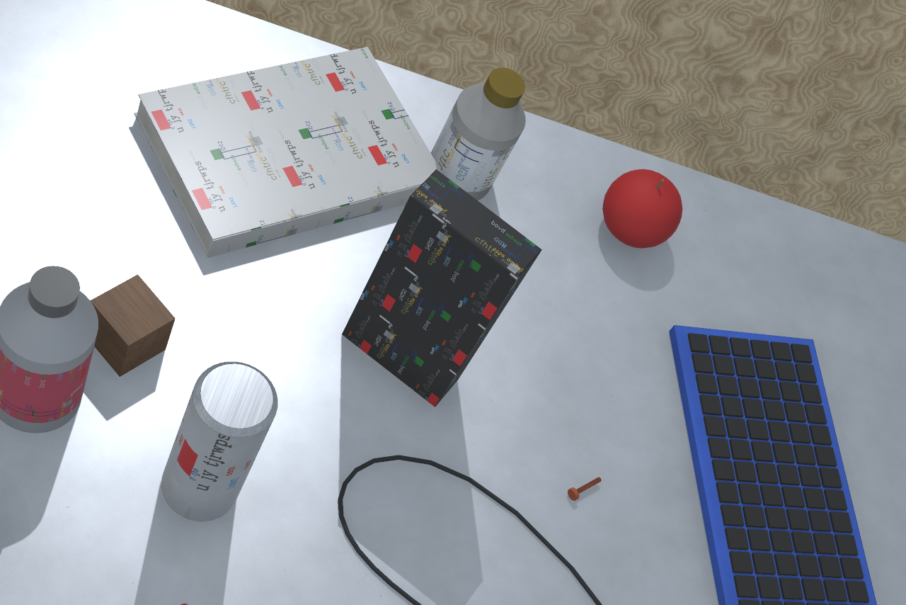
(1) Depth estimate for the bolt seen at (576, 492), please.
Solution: 111.6 cm
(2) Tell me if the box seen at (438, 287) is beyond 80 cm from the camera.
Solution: Yes
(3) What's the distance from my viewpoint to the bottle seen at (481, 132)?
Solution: 117.2 cm
